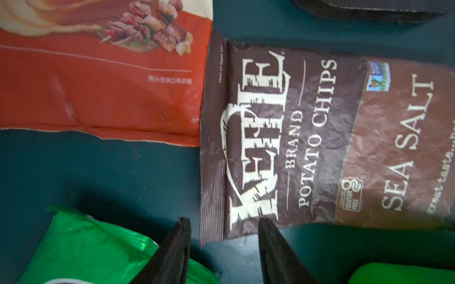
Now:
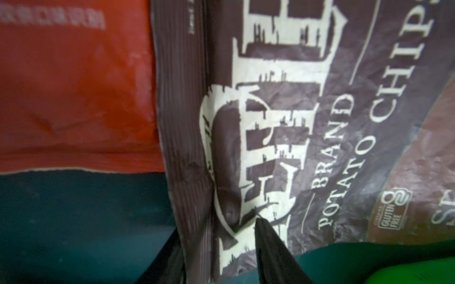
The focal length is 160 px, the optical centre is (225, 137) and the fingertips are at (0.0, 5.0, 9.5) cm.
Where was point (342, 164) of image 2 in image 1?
[302, 152]
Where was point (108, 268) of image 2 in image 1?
[162, 208]
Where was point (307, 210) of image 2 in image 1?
[288, 188]
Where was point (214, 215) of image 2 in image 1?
[226, 178]
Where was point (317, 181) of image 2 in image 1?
[288, 162]
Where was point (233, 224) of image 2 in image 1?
[238, 187]
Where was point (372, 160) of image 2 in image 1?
[324, 153]
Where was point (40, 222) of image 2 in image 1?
[137, 172]
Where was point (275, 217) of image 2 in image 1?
[266, 190]
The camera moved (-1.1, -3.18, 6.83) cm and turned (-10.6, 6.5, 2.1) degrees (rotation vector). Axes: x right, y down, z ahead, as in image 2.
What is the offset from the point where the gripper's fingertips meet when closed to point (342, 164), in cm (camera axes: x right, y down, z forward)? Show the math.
Match in image 1: (302, 152)
Lens distortion: small
Without the rotation = (302, 152) rotated by (10.6, -6.5, -2.1) degrees = (281, 120)
Shift in x = 281 − 342 = -61 px
Pixels from centre = 281 − 225 = 56 px
Depth = (focal length × move right − pixels from centre × move ahead) ÷ shift = (160 × (-1.1) − 56 × 6.83) ÷ (-61) = (-176 − 382.48) ÷ (-61) = -558.48 ÷ (-61) = 9.2 cm
Right of the camera = (x − centre x) × depth ÷ focal length = (342 − 225) × 9.2 ÷ 160 = 6.7 cm
Down from the camera = (y − centre y) × depth ÷ focal length = (164 − 137) × 9.2 ÷ 160 = 1.6 cm
From the fingertips = (right, down, depth) − fingertips = (6.7, 1.6, 9.2) − (0.0, 5.0, 9.5) = (6.7, -3.4, -0.3) cm
Would the fingertips close on that exact spot? no
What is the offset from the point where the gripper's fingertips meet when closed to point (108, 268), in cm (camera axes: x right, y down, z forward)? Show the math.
Match in image 1: (162, 208)
Lens distortion: small
Without the rotation = (162, 208) rotated by (10.6, -6.5, -2.1) degrees = (147, 180)
Shift in y = 180 − 268 = -88 px
Pixels from centre = 180 − 137 = 43 px
Depth = (focal length × move down − pixels from centre × move ahead) ÷ shift = (160 × (-3.18) − 43 × 6.83) ÷ (-88) = (-508.8 − 293.69) ÷ (-88) = -802.49 ÷ (-88) = 9.1 cm
Right of the camera ≈ -6.7 cm
Down from the camera ≈ 7.0 cm
From the fingertips = (right, down, depth) − fingertips = (-6.7, 7.0, 9.1) − (0.0, 5.0, 9.5) = (-6.7, 2.0, -0.4) cm
Would the fingertips close on that exact spot? no
